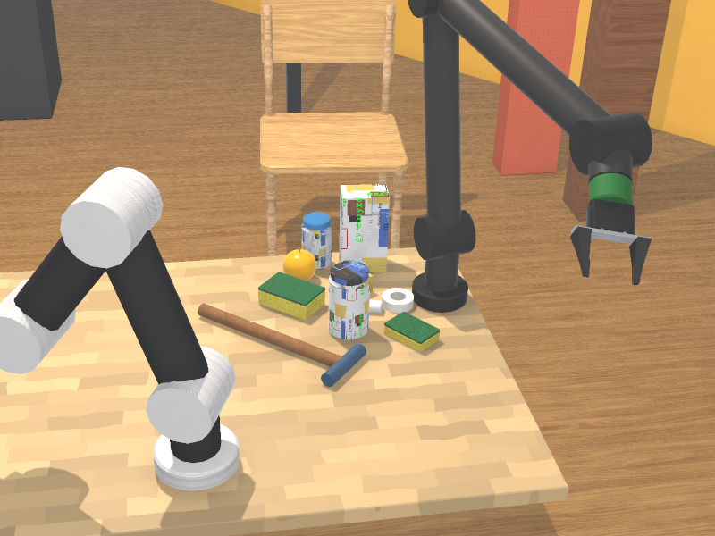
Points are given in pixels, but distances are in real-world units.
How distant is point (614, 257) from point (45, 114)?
2515 mm

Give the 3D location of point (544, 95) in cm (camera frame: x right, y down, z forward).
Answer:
(29.6, -27.3, 154.8)

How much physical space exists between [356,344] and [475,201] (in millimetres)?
2026

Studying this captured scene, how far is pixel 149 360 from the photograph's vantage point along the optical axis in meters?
1.406

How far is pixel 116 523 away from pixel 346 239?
31.24 inches

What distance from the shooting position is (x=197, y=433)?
1426 mm

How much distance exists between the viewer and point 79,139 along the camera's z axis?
4.118m

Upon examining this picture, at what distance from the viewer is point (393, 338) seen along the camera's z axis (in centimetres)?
183.7

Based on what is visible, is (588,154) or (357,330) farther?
(357,330)

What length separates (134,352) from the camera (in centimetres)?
178.1

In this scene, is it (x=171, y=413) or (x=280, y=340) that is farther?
(x=280, y=340)

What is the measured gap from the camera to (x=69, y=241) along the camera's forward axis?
1.303 metres

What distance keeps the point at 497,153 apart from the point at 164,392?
2.751 m

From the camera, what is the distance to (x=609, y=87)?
3.338 m

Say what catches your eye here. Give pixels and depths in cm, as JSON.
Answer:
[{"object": "jar", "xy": [317, 238], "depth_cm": 200.6}]

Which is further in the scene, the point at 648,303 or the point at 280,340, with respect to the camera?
the point at 648,303

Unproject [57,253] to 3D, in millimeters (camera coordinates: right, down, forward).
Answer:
(-411, -20, 1343)

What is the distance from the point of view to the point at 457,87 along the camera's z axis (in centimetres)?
177.5
